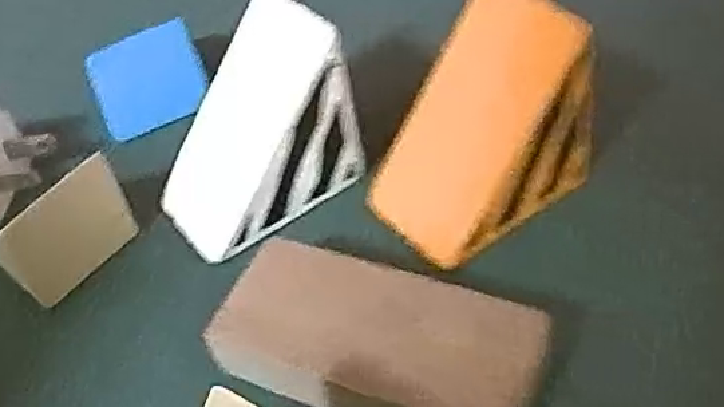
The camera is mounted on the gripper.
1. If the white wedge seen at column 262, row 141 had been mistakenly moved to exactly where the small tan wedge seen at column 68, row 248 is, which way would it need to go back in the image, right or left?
Right
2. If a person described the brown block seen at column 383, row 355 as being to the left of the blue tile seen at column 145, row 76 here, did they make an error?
Yes
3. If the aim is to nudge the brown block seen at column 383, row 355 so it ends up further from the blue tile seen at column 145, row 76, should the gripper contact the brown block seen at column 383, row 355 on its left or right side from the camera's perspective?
Left
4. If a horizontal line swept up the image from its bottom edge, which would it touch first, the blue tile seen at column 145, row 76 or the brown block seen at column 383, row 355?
The brown block
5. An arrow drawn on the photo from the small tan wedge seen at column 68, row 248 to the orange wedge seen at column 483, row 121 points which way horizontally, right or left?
Right
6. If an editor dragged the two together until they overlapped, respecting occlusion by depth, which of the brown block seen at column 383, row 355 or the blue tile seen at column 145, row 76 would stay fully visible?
The brown block
